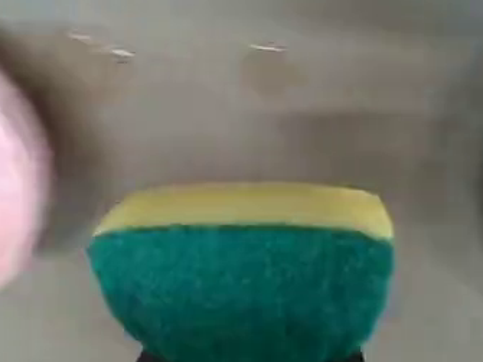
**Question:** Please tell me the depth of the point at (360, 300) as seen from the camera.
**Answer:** Maybe 12 centimetres.

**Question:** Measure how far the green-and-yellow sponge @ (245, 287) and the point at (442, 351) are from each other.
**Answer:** roughly 23 centimetres

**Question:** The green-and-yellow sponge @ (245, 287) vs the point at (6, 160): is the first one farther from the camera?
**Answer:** No

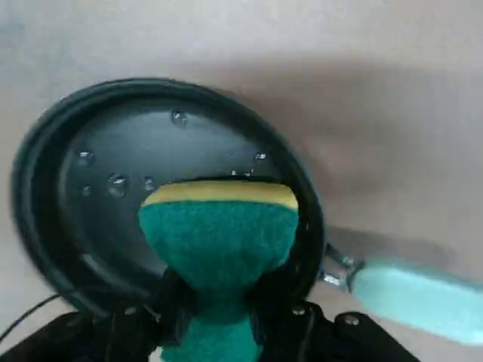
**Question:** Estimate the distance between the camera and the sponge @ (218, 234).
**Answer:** That's 12 centimetres.

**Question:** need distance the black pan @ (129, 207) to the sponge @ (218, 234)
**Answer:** 8 centimetres or so.

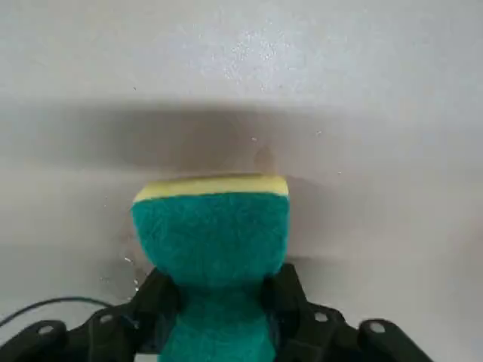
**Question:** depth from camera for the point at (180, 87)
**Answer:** Around 14 centimetres.

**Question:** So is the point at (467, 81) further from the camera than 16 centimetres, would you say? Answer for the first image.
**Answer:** Yes

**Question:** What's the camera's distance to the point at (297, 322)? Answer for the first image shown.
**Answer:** Around 12 centimetres.

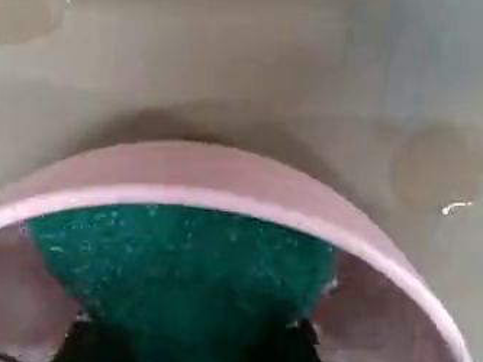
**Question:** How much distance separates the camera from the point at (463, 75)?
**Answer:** Roughly 14 centimetres.

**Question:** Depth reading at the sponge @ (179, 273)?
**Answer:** The camera is 12 centimetres from the sponge @ (179, 273).

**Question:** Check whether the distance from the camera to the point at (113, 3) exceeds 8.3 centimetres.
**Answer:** Yes

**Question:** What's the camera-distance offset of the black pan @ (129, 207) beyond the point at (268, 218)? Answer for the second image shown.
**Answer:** I'd say 5 centimetres.

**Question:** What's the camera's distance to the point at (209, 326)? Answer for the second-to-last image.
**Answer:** Depth: 13 centimetres.

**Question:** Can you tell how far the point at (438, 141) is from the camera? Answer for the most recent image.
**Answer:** It's 15 centimetres away.

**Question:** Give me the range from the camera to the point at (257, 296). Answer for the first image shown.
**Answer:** 12 centimetres or so.

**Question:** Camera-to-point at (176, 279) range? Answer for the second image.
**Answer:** Somewhere near 12 centimetres.

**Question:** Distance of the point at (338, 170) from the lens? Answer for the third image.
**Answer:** Roughly 15 centimetres.

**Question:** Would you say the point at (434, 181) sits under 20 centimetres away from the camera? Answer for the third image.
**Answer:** Yes

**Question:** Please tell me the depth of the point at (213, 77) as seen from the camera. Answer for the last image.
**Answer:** Approximately 14 centimetres.

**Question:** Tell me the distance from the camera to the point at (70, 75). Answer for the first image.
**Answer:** I'd say 27 centimetres.

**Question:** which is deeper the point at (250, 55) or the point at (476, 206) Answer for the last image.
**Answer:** The point at (476, 206), by depth.

